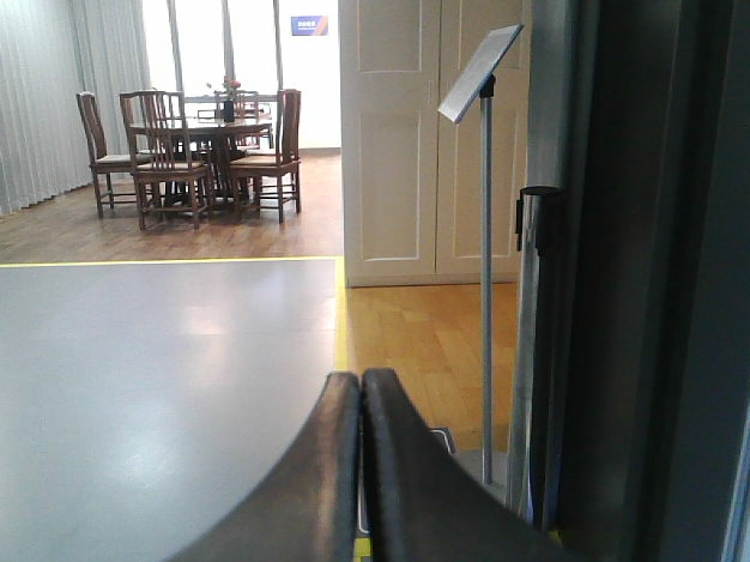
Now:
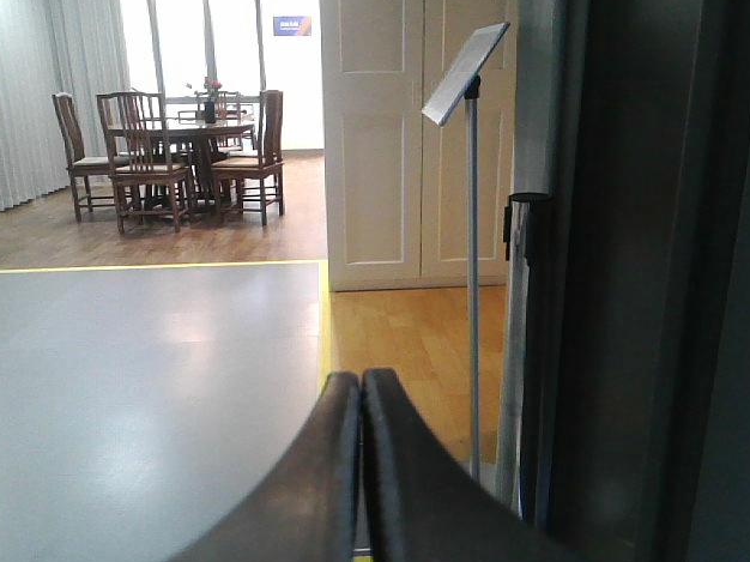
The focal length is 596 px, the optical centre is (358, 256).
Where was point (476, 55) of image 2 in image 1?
[491, 55]
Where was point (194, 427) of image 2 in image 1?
[214, 415]
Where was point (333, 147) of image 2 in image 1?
[350, 146]
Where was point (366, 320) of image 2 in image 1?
[381, 315]
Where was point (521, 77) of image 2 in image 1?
[534, 76]
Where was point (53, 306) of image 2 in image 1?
[77, 299]
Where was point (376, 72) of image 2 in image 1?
[393, 71]
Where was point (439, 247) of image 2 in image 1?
[453, 244]
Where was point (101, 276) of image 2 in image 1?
[122, 270]
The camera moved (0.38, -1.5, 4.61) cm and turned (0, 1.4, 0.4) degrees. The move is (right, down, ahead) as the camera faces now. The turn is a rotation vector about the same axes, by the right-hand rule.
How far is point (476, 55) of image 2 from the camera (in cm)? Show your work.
In image 1: (491, 55)
Lens distortion: small
Without the rotation = (491, 55) rotated by (0, -1.4, -0.4) degrees = (474, 55)
Parallax in x = 474 − 476 = -2 px, too small to triangulate
Depth by eye ≈ 113.0 cm
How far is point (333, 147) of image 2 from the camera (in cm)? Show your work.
In image 1: (350, 146)
Lens distortion: small
Without the rotation = (350, 146) rotated by (0, -1.4, -0.4) degrees = (335, 146)
Parallax in x = 335 − 333 = 2 px, too small to triangulate
Depth by eye ≈ 271.7 cm
